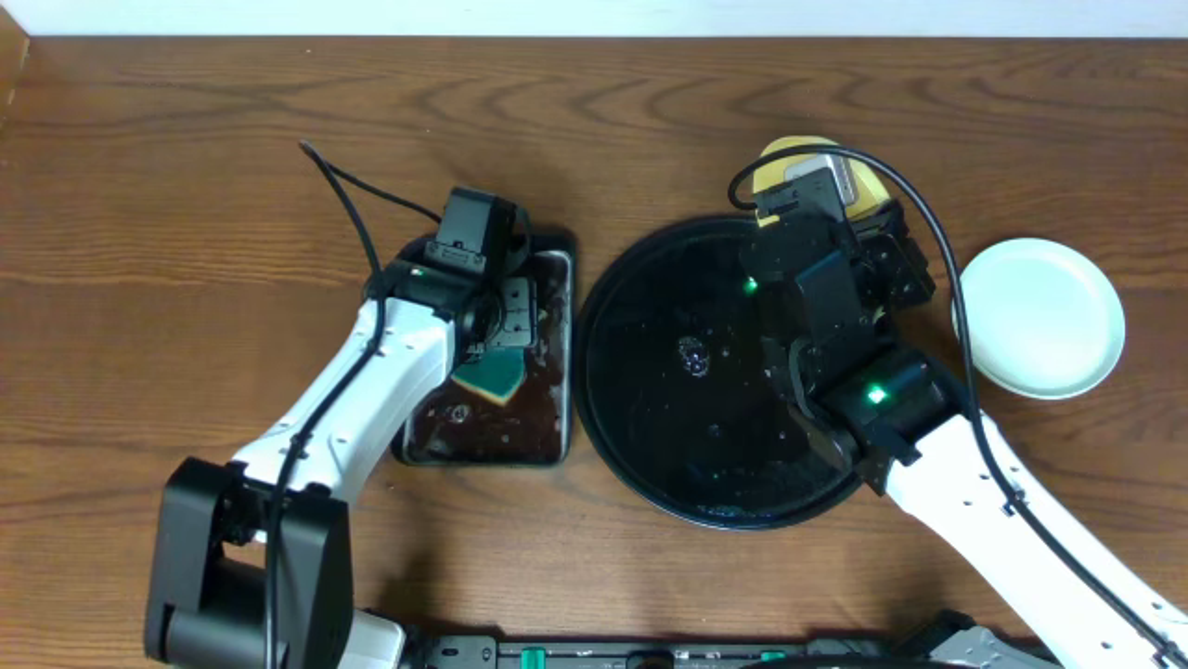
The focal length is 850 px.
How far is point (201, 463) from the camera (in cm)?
44.5
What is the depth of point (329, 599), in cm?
44.9
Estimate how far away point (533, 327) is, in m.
0.803
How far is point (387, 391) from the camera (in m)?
0.520
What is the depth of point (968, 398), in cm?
50.1
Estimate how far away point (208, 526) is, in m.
0.432
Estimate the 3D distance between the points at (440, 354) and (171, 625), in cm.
22.7
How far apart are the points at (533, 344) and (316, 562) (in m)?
0.401
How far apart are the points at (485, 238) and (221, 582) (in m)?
0.320
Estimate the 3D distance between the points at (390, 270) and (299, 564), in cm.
24.8
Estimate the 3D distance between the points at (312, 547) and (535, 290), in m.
0.421
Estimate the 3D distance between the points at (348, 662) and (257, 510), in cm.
18.2
